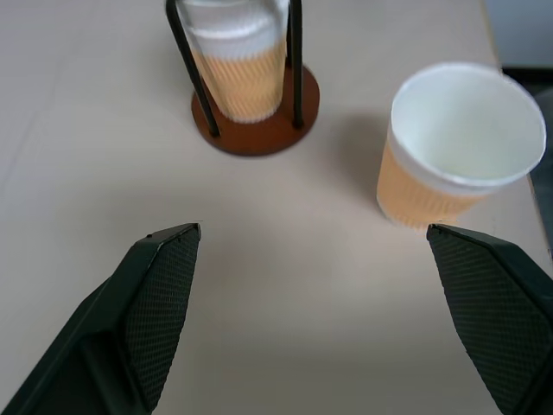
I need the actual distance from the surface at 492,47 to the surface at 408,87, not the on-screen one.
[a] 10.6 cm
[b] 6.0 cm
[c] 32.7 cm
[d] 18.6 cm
[d]
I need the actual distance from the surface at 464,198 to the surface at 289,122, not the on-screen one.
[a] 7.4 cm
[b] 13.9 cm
[b]
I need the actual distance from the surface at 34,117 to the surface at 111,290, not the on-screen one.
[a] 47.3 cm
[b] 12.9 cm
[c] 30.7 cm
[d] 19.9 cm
[c]
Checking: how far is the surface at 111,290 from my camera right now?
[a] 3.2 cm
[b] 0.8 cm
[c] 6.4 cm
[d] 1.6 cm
[c]
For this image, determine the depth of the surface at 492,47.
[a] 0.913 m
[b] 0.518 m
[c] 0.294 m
[c]
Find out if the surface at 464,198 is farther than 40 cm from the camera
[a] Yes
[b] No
[b]
